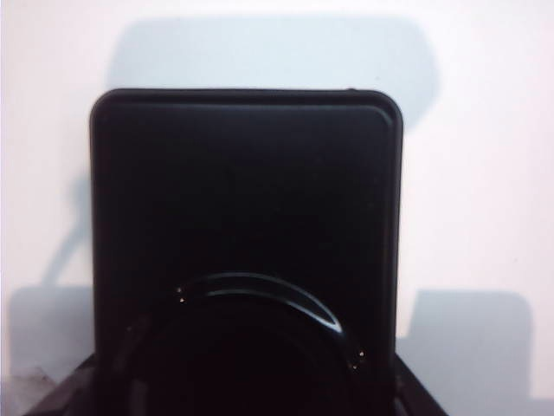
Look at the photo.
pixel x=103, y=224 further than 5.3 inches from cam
No
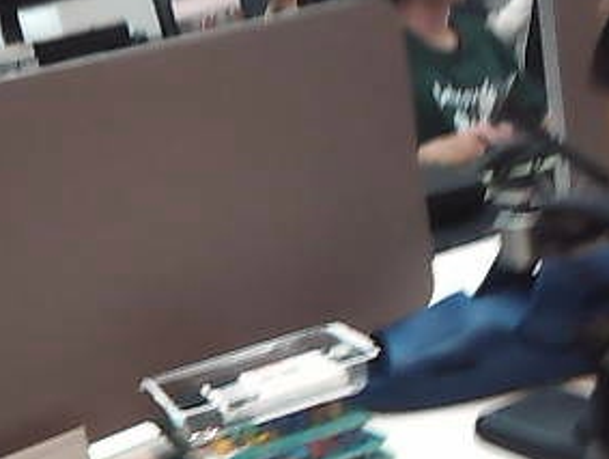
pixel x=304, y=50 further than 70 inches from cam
No
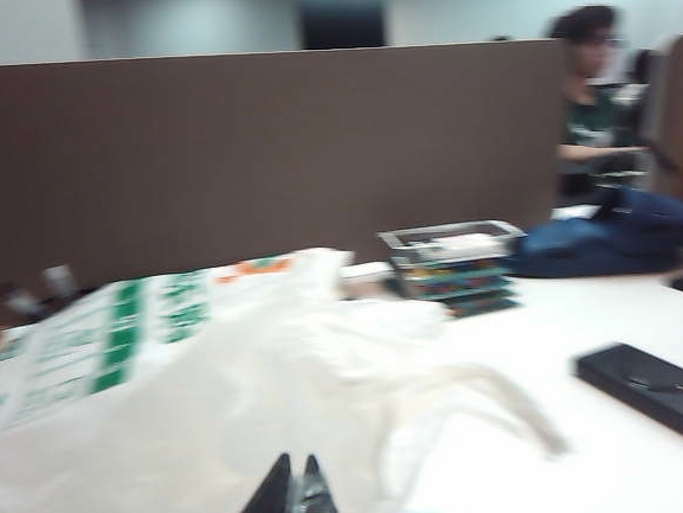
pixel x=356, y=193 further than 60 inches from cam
No
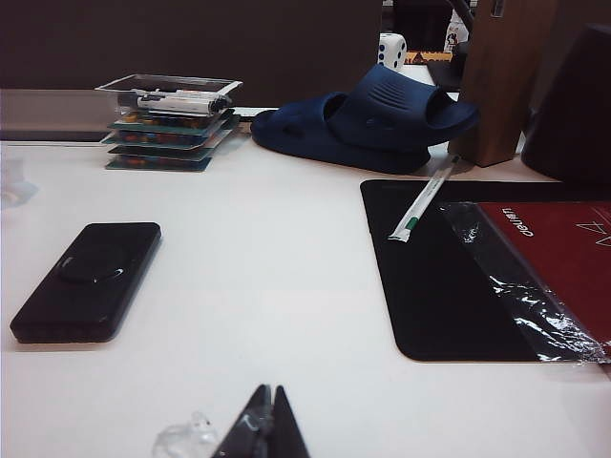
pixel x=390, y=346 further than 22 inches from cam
No
